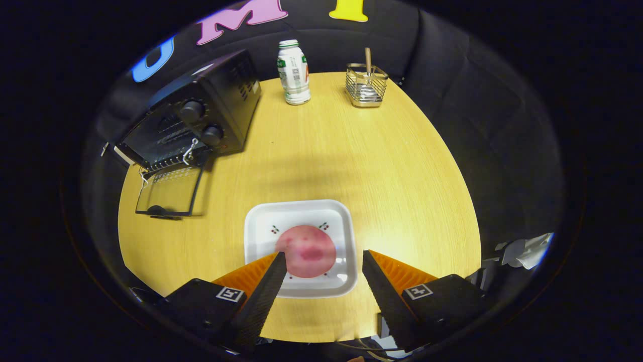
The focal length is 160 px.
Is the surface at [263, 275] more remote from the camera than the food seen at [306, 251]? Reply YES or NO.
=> NO.
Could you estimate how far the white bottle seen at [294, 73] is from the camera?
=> 25.8 cm.
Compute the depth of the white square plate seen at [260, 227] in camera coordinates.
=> 22.6 cm.
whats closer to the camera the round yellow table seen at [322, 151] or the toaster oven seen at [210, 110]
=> The toaster oven.
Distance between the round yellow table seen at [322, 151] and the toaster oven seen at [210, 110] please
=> 20.1 cm.
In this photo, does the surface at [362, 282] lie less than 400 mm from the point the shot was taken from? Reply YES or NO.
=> YES.
